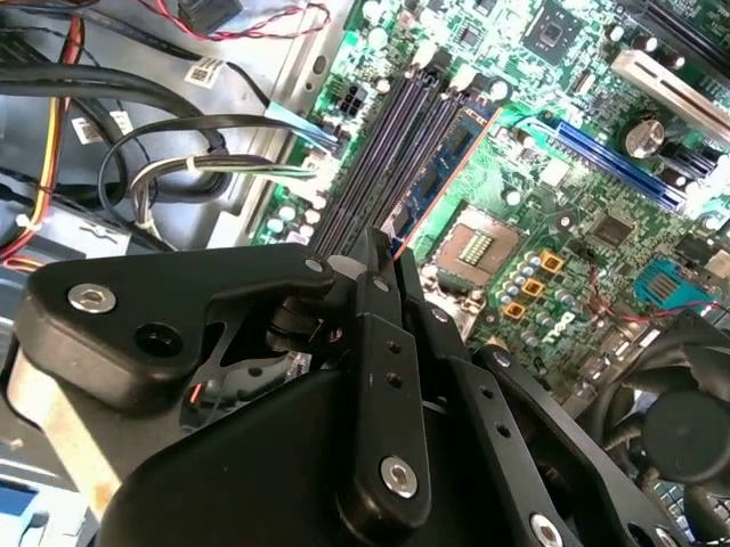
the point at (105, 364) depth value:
6 cm
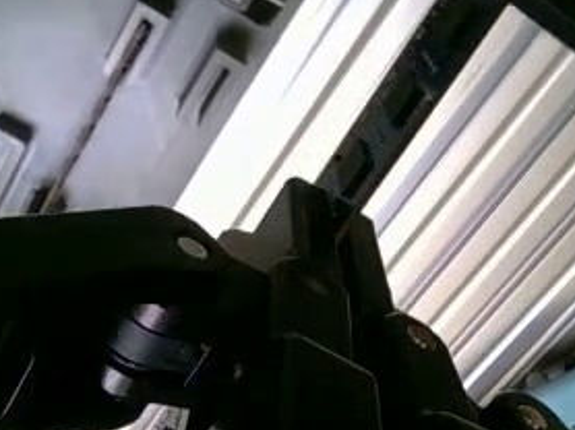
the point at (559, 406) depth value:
41 cm
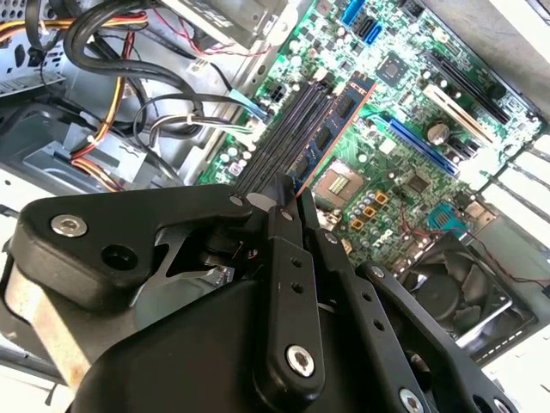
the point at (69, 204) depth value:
7 cm
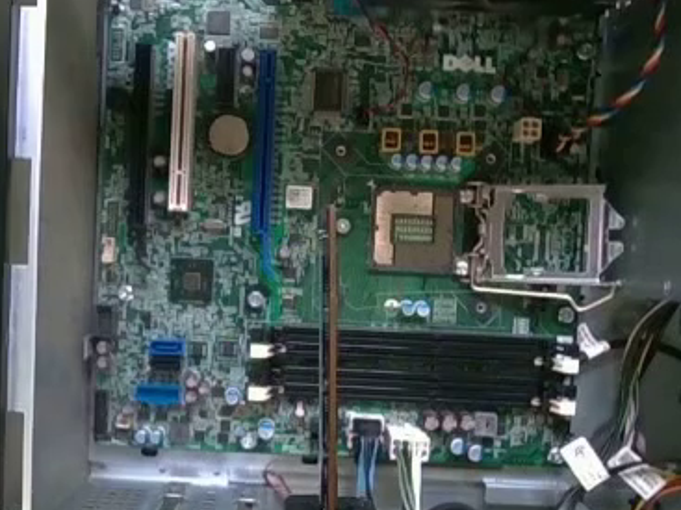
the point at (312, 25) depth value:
37 cm
